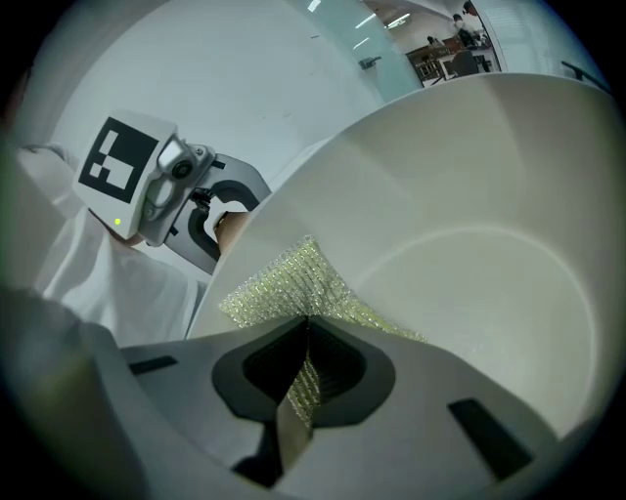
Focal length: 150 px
Depth estimate for pixel 286,283, please. (in centimeters) Answer: 11.7 cm.
How much distance separates the camera from the glittery greenish scrubber seen at 283,278 (centimeters)? Answer: 11.8 cm.
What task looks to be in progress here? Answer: Someone appears to be wiping or scrubbing a container using hand-held grippers.
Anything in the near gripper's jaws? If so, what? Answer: A shiny yellow-green textured pad
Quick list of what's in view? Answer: Two grippers, a pale round container, a shiny yellow-green pad, a black-and-white marker, a white sleeve, office background
